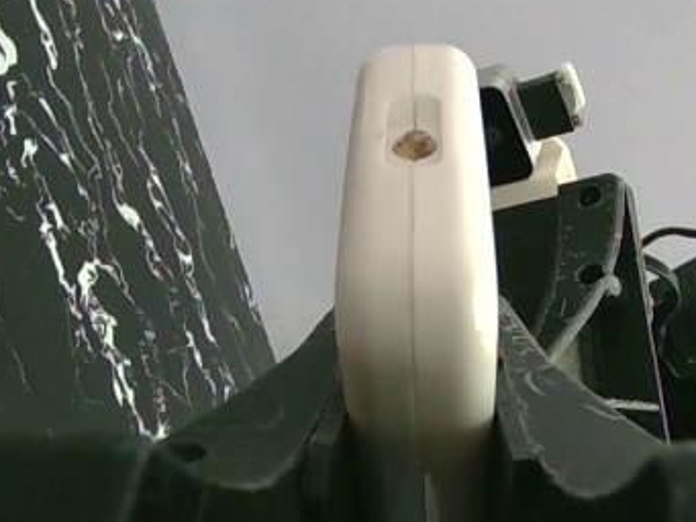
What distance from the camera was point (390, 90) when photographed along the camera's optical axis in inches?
3.93

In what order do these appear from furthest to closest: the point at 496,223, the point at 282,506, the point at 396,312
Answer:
the point at 496,223 → the point at 396,312 → the point at 282,506

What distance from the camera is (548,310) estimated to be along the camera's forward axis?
229mm

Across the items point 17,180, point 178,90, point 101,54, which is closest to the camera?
point 17,180

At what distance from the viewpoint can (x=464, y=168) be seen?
0.089 meters

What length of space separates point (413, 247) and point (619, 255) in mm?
190

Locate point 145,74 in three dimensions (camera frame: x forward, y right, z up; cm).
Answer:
(63.7, -15.8, 14.8)

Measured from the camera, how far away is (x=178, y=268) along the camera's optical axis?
1.970 ft

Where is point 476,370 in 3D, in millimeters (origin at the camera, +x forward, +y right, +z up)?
(83, 13, -11)

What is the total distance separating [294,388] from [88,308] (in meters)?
0.395

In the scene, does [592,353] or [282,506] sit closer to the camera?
[282,506]

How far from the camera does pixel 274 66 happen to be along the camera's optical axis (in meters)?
0.756

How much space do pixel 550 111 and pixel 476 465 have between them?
0.235m

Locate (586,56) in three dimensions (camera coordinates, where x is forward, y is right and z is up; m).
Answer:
(0.711, 0.222, 0.191)

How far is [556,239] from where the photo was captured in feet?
0.867

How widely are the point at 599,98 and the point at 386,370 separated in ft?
2.282

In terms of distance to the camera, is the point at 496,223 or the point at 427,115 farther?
the point at 496,223

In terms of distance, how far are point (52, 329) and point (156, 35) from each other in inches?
13.16

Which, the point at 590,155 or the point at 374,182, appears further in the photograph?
the point at 590,155

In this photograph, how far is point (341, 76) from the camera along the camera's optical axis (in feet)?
2.459

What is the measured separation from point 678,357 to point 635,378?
8.1 centimetres

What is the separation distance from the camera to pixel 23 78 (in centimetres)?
46.5

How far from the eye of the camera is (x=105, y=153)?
1.755ft
